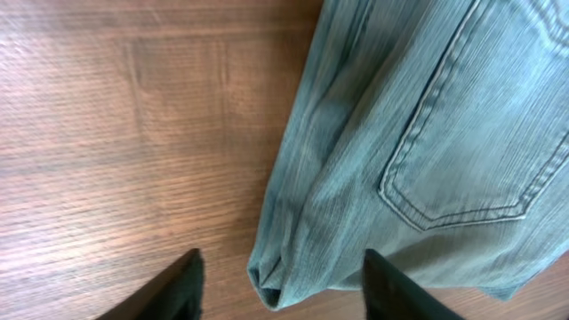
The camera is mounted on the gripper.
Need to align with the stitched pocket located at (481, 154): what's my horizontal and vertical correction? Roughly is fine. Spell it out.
one hundred seventeen millimetres to the right; one millimetre up
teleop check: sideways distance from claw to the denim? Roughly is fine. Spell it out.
seventy-five millimetres to the right
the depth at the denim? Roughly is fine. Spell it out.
one hundred fifty-eight millimetres
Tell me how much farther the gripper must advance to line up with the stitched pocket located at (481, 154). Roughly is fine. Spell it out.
eighty-four millimetres
